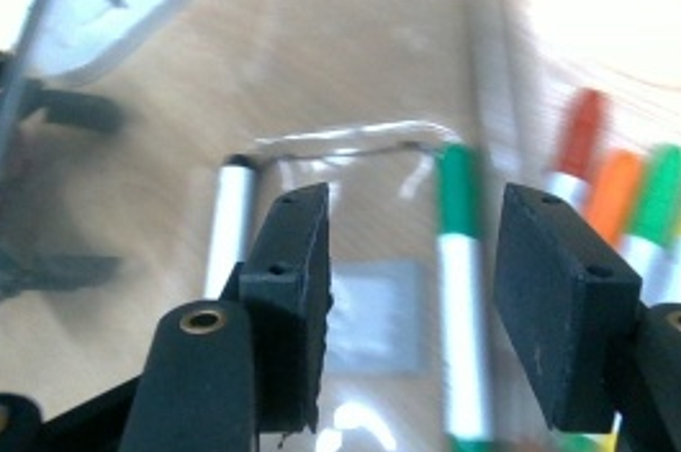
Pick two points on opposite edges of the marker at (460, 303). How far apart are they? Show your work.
Physical size ≈ 1.7 cm
Endpoints: (441, 304), (482, 302)
Size in the image = √((482 − 441)² + (304 − 302)²) = 41 px
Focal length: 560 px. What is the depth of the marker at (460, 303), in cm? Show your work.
Depth = focal length × physical size / size in the image = 560 × 1.7 / 41 = 23.2 cm
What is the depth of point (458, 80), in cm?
29.1
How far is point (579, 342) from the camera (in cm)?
7.4
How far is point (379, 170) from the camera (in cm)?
28.3
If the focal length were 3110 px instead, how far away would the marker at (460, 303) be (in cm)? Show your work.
Depth = focal length × physical size / size in the image = 3110 × 1.7 / 41 = 129.0 cm
